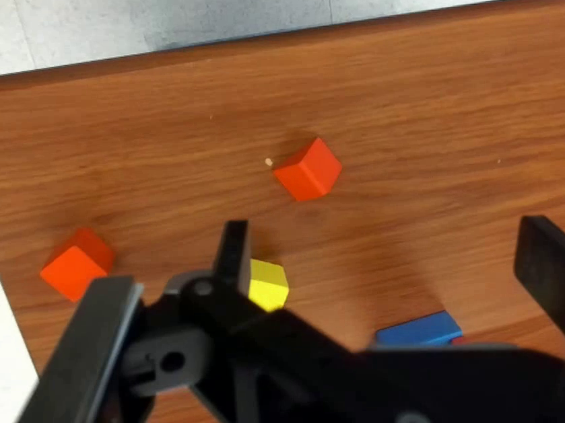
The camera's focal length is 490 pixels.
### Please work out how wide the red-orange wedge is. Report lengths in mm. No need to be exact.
39 millimeters

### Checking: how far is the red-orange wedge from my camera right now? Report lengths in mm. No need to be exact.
309 millimeters

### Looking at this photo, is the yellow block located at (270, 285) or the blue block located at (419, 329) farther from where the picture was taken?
the blue block

